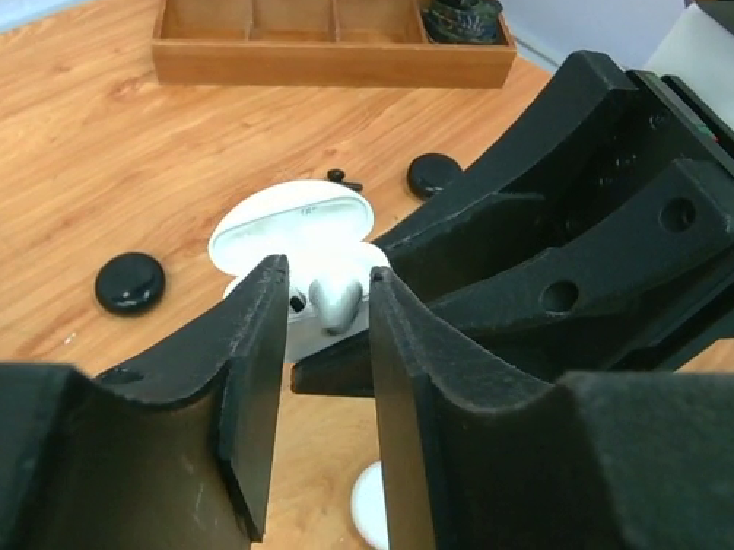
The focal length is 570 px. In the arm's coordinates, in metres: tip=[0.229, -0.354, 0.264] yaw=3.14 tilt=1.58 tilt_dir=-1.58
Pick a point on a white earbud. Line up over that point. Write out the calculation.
White earbud: pixel (336, 291)
Spot straight below the gripper: (323, 285)
Gap right in the image ≈ 0.004 m
Gap up in the image ≈ -0.002 m
Image right, in the arm's axes = (cos(yaw), sin(yaw)) = (cos(3.14), sin(3.14)) = (-1.000, 0.002)
Image up, in the arm's axes = (-sin(yaw), cos(yaw)) = (-0.002, -1.000)
Move = gap right × image right + gap up × image up = 0.004 × (-1.000, 0.002) + (-0.002) × (-0.002, -1.000) = (-0.004, 0.002) m
New position = tip + move = (0.229, -0.354) + (-0.004, 0.002) = (0.225, -0.352) m
Distance to move = √((-0.004)² + 0.002²) = 0.004 m
Lined up before moving (within 0.02 m)? 0.004 < 0.02, so yes
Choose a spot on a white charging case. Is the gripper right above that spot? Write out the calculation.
White charging case: pixel (315, 222)
Spot straight below the gripper: (323, 285)
Gap right in the image ≈ -0.002 m
Gap up in the image ≈ 0.017 m
Image right, in the arm's axes = (cos(yaw), sin(yaw)) = (cos(3.14), sin(3.14)) = (-1.000, 0.002)
Image up, in the arm's axes = (-sin(yaw), cos(yaw)) = (-0.002, -1.000)
Move = gap right × image right + gap up × image up = -0.002 × (-1.000, 0.002) + 0.017 × (-0.002, -1.000) = (0.002, -0.017) m
New position = tip + move = (0.229, -0.354) + (0.002, -0.017) = (0.231, -0.371) m
Distance to move = √(0.002² + (-0.017)²) = 0.017 m
Lined up (within 0.02 m)? 0.017 < 0.02, so yes
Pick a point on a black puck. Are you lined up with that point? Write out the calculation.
Black puck: pixel (132, 279)
Spot straight below the gripper: (323, 285)
Gap right in the image ≈ -0.124 m
Gap up in the image ≈ 0.135 m
Image right, in the arm's axes = (cos(yaw), sin(yaw)) = (cos(3.14), sin(3.14)) = (-1.000, 0.002)
Image up, in the arm's axes = (-sin(yaw), cos(yaw)) = (-0.002, -1.000)
Move = gap right × image right + gap up × image up = -0.124 × (-1.000, 0.002) + 0.135 × (-0.002, -1.000) = (0.124, -0.135) m
New position = tip + move = (0.229, -0.354) + (0.124, -0.135) = (0.353, -0.489) m
Distance to move = √(0.124² + (-0.135)²) = 0.183 m
Lined up (within 0.02 m)? 0.183 ≥ 0.02, so no
